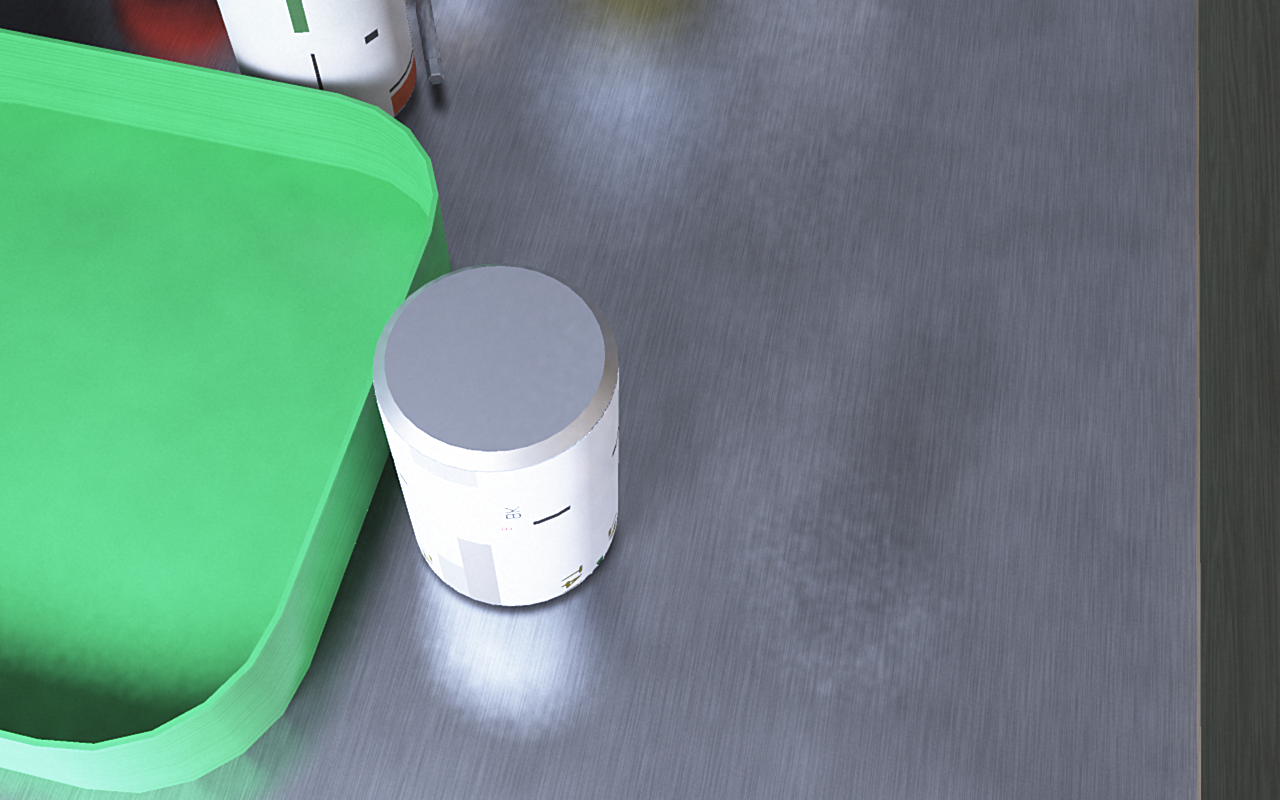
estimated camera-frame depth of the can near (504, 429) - 405 millimetres
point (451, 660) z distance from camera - 484 millimetres
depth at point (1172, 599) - 500 millimetres
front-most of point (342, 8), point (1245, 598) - point (342, 8)
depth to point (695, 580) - 500 millimetres
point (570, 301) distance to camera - 428 millimetres
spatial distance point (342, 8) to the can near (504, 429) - 221 millimetres
